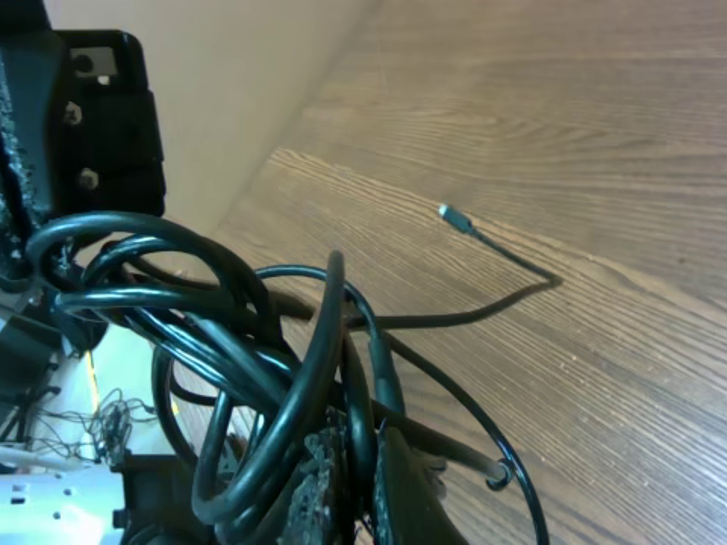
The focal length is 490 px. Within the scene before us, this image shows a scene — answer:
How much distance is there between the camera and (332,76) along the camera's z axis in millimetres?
923

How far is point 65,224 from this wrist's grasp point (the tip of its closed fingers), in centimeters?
8.2

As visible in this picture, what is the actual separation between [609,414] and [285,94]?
78.8 cm

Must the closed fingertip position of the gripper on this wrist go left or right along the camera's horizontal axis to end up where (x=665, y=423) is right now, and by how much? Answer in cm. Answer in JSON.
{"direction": "right", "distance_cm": 19.8}

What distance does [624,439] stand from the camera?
1.077 ft

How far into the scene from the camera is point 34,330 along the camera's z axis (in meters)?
3.55

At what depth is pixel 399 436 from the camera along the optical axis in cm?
8.4

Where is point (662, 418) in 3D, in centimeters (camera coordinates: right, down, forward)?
(19.9, 9.7, 32.0)

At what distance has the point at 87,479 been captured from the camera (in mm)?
365

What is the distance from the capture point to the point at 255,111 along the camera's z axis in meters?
0.90

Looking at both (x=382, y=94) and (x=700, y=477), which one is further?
(x=382, y=94)

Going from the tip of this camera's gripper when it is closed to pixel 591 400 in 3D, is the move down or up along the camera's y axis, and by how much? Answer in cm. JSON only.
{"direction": "down", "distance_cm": 5.9}

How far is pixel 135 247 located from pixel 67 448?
10.987ft

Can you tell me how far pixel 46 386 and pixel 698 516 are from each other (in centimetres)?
417.1

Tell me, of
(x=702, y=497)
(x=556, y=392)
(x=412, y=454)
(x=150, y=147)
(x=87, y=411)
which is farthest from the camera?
(x=87, y=411)

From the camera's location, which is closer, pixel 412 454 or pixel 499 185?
pixel 412 454

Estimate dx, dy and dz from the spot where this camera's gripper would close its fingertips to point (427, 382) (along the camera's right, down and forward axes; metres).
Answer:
(0.059, 0.067, 0.359)

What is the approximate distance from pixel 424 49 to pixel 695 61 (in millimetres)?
410

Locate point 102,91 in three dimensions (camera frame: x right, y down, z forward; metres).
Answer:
(-0.091, -0.063, 0.171)

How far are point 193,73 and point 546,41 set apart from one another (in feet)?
1.82

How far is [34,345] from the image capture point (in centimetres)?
355.0

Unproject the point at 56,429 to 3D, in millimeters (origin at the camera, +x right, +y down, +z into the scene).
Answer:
(-1903, 974, 3065)

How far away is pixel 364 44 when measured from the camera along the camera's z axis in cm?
90.1

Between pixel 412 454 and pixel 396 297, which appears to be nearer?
pixel 412 454

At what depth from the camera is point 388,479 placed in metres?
0.07

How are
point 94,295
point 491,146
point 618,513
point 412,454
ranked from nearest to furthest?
point 412,454, point 94,295, point 618,513, point 491,146

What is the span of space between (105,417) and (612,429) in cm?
296.5
